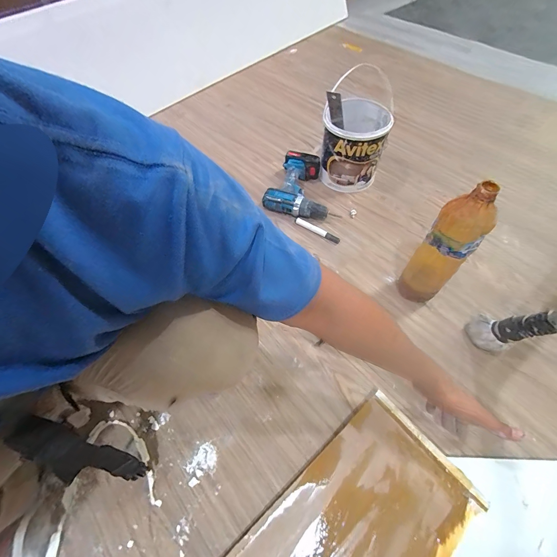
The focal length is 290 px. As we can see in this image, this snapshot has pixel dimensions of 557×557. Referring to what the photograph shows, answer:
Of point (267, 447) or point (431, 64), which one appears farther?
point (431, 64)

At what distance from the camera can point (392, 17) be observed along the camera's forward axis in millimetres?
1520

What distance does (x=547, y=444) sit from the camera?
51.8 centimetres

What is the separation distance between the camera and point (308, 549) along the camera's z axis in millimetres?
436

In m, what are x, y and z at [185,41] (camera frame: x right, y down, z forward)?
(-0.483, -1.222, 1.488)

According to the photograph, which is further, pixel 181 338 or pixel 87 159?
pixel 181 338

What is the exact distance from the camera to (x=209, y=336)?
25.3 cm

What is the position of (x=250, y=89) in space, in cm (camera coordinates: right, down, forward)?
(-11.8, -79.9, 121.9)

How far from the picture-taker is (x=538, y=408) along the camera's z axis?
548 millimetres

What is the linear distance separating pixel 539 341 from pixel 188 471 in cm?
74.4

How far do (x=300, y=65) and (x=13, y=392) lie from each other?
5.108ft

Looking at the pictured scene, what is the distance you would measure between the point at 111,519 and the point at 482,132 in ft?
4.604

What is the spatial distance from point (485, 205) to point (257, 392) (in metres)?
0.517

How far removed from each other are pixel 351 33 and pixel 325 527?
1964 mm

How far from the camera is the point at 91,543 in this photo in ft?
1.549

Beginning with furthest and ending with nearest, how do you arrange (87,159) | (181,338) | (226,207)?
(181,338), (226,207), (87,159)

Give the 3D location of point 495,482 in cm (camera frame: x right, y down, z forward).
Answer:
(36.2, 34.1, 48.1)

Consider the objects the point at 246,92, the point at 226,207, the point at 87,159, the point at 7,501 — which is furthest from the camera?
the point at 246,92

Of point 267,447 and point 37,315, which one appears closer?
point 37,315

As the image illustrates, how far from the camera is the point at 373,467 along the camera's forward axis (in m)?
0.482

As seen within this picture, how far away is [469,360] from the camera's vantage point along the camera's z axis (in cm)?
61.2

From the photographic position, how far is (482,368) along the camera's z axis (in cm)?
60.0

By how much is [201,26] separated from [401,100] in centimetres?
112.0
